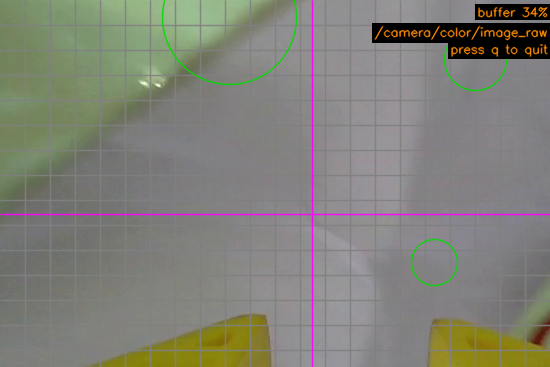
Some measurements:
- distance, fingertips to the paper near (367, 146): 0.099 meters
